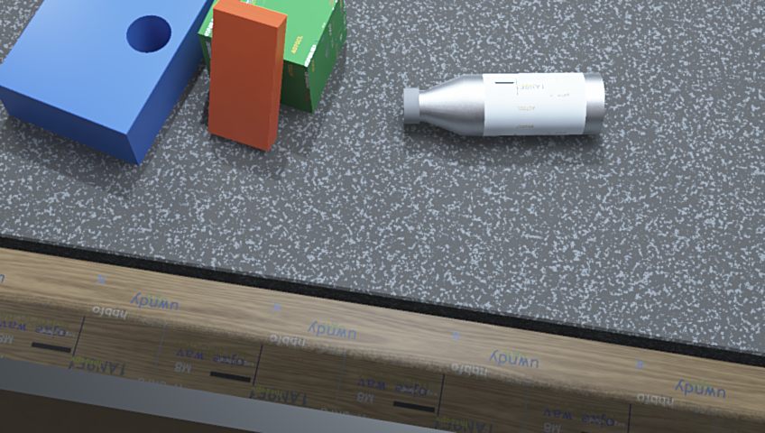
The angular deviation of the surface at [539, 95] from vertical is 77°.
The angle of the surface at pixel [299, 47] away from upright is 90°.
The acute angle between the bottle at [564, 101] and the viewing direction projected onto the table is 90°.
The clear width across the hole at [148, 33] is 0.038 m.
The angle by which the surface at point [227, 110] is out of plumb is 24°.
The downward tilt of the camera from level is 65°.
